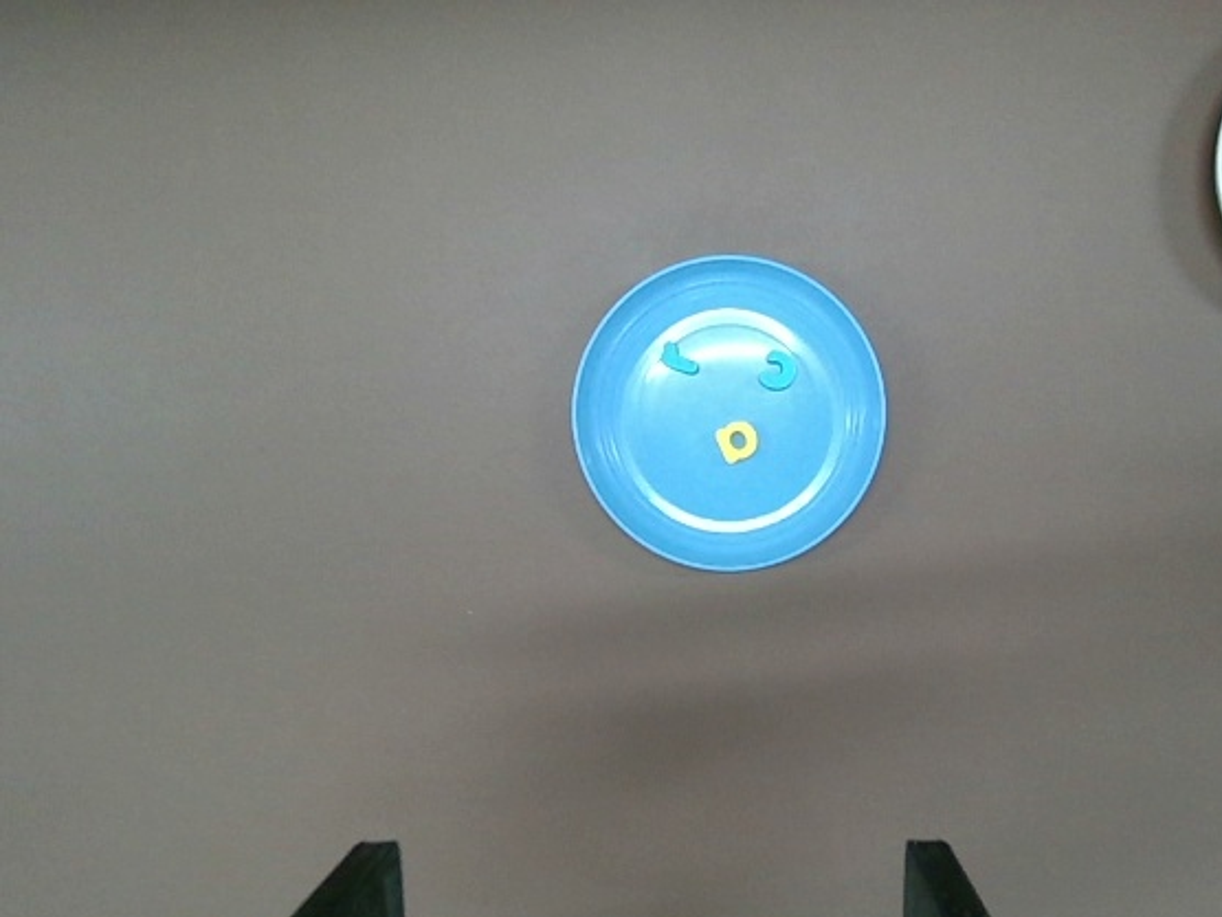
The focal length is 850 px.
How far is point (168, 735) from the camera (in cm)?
59.0
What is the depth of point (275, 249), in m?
0.546
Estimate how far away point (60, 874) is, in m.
0.603
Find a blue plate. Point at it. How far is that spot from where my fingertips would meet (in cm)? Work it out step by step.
Where the fingertips would meet: at (656, 859), depth ~ 16.4 cm
Blue plate: at (730, 385), depth ~ 55.4 cm
Forward = object depth - fingertip depth = 55.4 - 16.4 = 39.0 cm
Right of the fingertips ~ 2.4 cm
Down from the fingertips ~ -16.1 cm
Distance = sqrt(forward**2 + right**2 + down**2) = sqrt(39.0**2 + 2.4**2 + (-16.1)**2) = 42.3 cm
